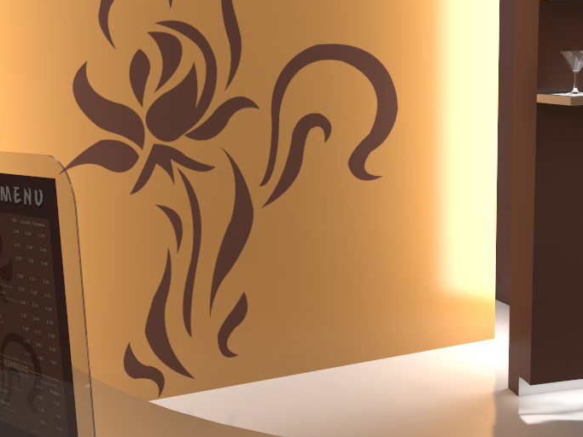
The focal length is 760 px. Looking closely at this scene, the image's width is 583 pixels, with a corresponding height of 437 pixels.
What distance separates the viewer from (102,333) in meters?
3.51

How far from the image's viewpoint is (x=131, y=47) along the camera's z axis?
3.31 m

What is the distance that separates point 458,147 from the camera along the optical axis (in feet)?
13.1

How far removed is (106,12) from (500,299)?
10.1 feet

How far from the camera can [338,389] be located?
3720 mm

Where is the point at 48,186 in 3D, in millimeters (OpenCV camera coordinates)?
(-253, -33, 781)

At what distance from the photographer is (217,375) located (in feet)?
12.3

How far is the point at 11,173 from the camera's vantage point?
81cm

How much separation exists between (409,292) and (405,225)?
1.19ft

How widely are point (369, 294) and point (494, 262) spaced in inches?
30.4

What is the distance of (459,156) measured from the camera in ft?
13.1

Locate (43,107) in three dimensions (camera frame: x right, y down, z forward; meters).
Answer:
(-1.07, -0.48, 3.23)

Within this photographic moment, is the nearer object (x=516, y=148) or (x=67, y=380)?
(x=67, y=380)

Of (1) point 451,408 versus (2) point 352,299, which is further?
(2) point 352,299

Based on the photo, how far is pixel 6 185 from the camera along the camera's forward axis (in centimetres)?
82

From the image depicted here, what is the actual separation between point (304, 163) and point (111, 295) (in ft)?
3.65

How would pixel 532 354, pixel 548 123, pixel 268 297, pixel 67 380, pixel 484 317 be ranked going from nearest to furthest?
1. pixel 67 380
2. pixel 548 123
3. pixel 532 354
4. pixel 268 297
5. pixel 484 317

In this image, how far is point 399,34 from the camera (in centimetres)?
375

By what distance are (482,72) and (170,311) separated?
2.02 meters

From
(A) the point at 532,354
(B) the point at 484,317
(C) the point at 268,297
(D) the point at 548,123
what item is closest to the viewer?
(D) the point at 548,123

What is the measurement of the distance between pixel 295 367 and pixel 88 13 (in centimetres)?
199

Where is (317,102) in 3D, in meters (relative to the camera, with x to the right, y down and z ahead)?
(0.13, -0.56, 3.67)

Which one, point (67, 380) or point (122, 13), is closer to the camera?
point (67, 380)
